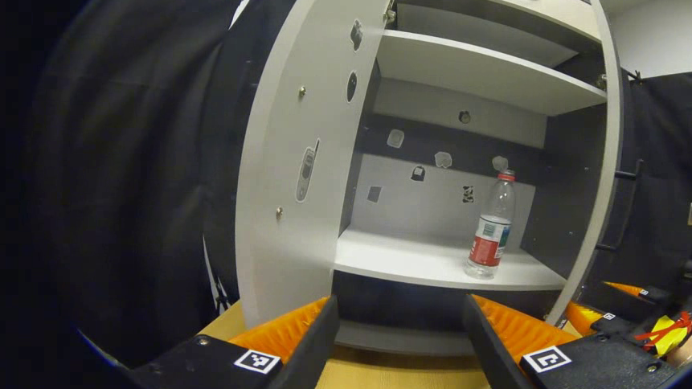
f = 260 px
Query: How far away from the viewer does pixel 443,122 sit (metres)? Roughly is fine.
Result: I'd say 0.62 metres.
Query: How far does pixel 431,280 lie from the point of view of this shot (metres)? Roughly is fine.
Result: About 0.40 metres from the camera.
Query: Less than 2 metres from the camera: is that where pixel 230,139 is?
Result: Yes.
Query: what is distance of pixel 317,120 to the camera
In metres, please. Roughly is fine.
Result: 0.22 metres.
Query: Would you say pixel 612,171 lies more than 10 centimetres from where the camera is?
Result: Yes.
